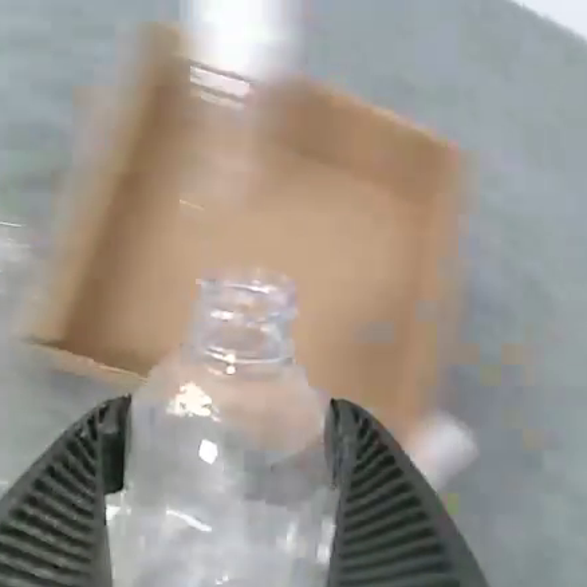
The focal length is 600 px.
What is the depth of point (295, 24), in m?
0.362
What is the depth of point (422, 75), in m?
0.370
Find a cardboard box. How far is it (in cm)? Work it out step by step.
Location: (355, 215)
Edge pixels: (73, 184), (456, 293)
Span in the image = √((456 − 73)² + (293 − 184)²) = 398 px
Actual span ≈ 20.7 cm
Distance = focal length × actual span / span in the image = 600 × 20.7 / 398 = 31.2 cm
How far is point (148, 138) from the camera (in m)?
0.310
